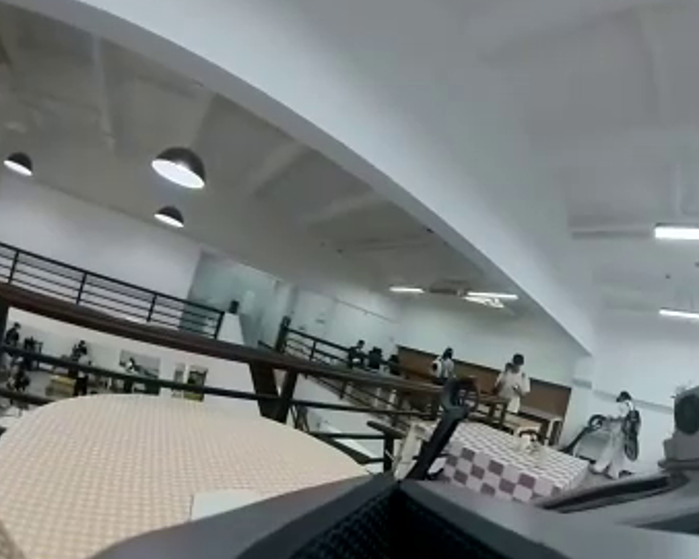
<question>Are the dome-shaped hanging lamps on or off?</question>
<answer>The dome-shaped hanging lamps are on.</answer>
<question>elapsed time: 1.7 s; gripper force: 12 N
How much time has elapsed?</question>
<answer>1.7 s</answer>
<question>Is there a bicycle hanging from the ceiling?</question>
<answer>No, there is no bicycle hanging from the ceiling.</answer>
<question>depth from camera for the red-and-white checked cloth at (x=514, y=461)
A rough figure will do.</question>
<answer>About 1.4 metres</answer>
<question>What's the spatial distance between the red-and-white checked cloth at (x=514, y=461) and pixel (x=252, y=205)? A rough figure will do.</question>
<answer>About 7.5 metres</answer>
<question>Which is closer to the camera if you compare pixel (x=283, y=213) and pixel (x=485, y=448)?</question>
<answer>Pixel (x=485, y=448)</answer>
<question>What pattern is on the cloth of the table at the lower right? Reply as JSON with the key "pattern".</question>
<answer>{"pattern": "checked"}</answer>
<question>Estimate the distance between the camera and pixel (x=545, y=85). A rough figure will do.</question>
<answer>About 2.3 metres</answer>
